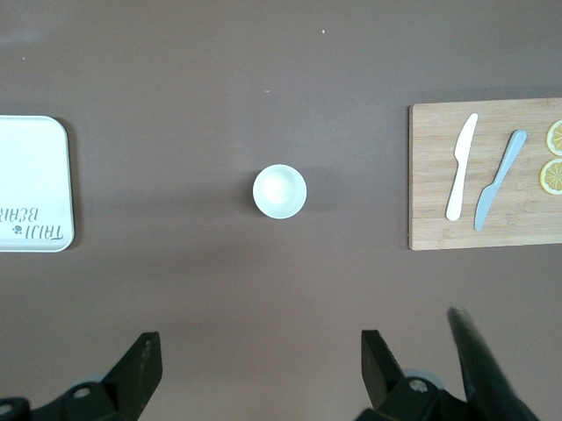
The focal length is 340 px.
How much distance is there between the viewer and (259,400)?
61.6cm

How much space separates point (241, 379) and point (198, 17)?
2.015ft

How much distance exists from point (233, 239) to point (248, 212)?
54 millimetres

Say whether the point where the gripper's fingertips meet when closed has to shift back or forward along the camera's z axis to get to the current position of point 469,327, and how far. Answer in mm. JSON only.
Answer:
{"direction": "back", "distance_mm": 35}

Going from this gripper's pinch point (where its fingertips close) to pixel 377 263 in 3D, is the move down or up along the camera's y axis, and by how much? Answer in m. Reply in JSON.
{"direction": "down", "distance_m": 0.029}

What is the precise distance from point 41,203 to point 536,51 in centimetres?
83.9

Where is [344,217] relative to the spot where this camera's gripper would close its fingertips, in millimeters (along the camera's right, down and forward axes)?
(114, -50, 408)

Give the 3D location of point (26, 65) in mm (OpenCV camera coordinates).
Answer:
(-401, -230, 527)

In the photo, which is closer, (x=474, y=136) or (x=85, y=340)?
(x=474, y=136)

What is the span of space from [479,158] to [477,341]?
516mm

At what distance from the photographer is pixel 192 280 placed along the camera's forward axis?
582 millimetres

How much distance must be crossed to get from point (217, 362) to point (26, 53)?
1.949 feet

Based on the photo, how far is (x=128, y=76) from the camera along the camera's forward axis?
20.99 inches

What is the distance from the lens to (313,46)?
533 millimetres

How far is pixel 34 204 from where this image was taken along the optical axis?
555 mm

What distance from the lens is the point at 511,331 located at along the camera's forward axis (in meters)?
0.61

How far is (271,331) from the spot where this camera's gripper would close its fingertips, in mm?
459

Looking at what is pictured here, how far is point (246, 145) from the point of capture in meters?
0.55

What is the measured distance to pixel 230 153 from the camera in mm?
554

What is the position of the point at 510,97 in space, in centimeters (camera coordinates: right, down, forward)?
(37.1, -18.6, 54.9)

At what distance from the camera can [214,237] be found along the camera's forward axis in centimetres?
57.2

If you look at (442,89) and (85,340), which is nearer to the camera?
(442,89)

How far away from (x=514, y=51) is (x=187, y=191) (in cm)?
57.3

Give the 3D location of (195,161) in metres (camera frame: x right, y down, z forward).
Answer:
(-0.143, -0.082, 0.554)
